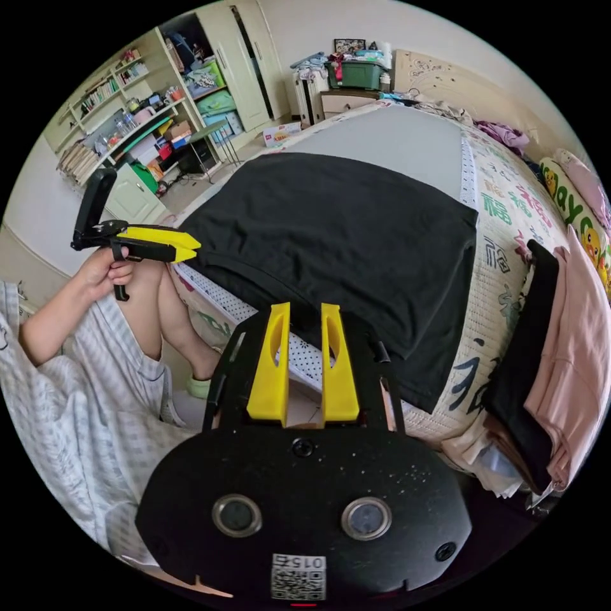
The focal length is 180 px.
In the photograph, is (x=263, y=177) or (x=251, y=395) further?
(x=263, y=177)

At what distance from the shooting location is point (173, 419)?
0.247m

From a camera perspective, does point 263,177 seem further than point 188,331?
No

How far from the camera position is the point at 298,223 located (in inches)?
9.38

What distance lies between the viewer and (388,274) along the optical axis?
19.3cm

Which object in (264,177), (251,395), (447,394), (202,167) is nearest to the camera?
(251,395)

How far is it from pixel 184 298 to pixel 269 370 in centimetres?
39.3

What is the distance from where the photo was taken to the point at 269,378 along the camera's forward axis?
7.1 centimetres

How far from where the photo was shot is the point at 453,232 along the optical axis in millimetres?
194

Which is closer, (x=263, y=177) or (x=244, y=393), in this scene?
(x=244, y=393)

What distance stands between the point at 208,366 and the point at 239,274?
41.8cm

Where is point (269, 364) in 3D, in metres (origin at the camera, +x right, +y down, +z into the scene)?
(-0.015, 0.025, 0.076)

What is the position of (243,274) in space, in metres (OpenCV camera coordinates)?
(-0.078, -0.043, 0.221)

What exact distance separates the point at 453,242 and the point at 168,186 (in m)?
2.706

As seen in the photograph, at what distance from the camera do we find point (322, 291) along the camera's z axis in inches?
7.82

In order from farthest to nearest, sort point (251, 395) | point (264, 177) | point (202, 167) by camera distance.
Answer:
1. point (202, 167)
2. point (264, 177)
3. point (251, 395)

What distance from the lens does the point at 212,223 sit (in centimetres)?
27.2

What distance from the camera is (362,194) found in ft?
0.799

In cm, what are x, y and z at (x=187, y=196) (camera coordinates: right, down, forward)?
(-113.4, -108.1, 132.6)

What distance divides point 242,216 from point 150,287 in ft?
0.895

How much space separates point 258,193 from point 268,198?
0.033 meters

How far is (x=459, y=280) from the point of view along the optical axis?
0.189 meters

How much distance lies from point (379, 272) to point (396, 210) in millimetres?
116
